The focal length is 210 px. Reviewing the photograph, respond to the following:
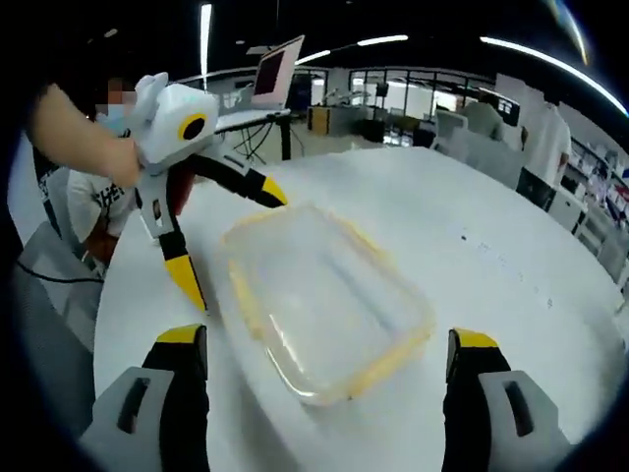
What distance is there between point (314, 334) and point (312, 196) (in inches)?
11.04

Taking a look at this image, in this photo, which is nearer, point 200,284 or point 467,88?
point 200,284

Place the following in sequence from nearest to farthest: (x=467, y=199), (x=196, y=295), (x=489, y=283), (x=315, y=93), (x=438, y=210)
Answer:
(x=196, y=295)
(x=489, y=283)
(x=438, y=210)
(x=467, y=199)
(x=315, y=93)

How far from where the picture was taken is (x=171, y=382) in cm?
4.6

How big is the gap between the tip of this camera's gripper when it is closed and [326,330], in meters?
0.066

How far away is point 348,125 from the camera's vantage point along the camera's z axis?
4.429m

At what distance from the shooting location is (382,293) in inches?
8.66

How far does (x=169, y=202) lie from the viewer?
14.3cm

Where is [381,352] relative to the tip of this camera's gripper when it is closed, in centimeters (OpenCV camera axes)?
(4.3, 4.8, 3.7)

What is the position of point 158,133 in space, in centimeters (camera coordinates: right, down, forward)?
(-12.1, -7.8, 10.3)

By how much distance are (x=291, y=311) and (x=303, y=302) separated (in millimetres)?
16

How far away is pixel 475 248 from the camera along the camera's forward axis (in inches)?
11.03

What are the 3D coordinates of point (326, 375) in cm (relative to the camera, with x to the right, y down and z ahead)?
(0.4, 11.5, 15.0)

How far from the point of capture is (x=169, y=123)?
0.105m

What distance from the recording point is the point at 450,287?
0.221 metres

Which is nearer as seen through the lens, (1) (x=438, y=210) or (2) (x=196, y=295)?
(2) (x=196, y=295)

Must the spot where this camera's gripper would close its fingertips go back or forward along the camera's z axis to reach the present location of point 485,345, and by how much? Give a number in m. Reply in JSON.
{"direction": "back", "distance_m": 0.059}

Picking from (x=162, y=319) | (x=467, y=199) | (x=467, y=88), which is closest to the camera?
(x=162, y=319)

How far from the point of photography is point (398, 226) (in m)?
0.322

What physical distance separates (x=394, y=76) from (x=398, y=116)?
1272 mm

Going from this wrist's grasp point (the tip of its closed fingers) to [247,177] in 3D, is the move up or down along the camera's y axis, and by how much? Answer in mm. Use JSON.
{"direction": "up", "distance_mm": 122}

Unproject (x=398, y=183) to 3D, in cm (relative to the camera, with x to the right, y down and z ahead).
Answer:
(18.3, -13.5, 46.7)

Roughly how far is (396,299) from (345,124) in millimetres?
5077

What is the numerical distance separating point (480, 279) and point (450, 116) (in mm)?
2171

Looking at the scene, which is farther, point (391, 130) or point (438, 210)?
point (391, 130)

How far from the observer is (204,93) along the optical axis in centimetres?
11.9

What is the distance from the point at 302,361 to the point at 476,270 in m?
0.261
